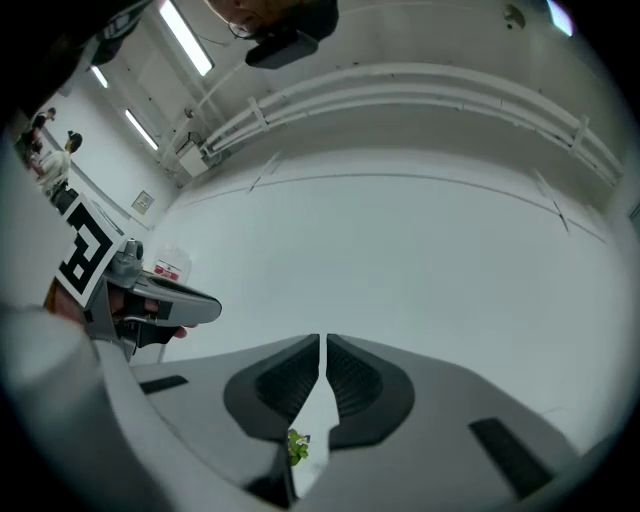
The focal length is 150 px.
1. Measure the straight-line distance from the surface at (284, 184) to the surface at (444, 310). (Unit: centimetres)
129.9 cm
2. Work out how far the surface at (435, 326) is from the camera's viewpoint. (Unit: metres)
0.406 m
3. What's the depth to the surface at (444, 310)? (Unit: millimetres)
419 mm
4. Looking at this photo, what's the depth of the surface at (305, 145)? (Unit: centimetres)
145.2 cm
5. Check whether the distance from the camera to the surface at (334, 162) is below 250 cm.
yes
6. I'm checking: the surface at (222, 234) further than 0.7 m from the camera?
yes
